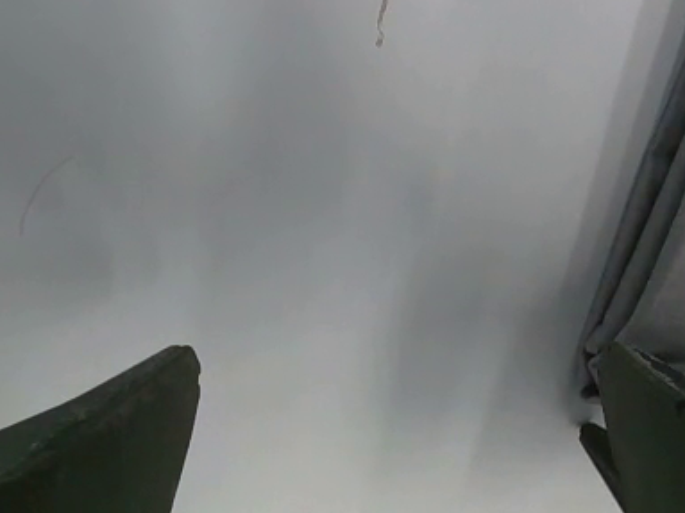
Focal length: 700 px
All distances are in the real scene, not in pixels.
distance from pixel (651, 395) to pixel (439, 270) is roughly 0.100 metres
Depth-wise, pixel (179, 134) exceeds pixel (651, 395) by 0.048 metres.
The z-distance from the camera to pixel (608, 412) is 0.138 metres.
Looking at pixel (81, 31) and pixel (439, 181), the one further back is pixel (439, 181).
Measured from the camera, pixel (439, 270) is 0.209 metres away.
The distance from the camera to pixel (355, 204) is 0.188 metres.
The 3D distance between pixel (81, 31) and pixel (439, 181) comes to 0.097 metres.
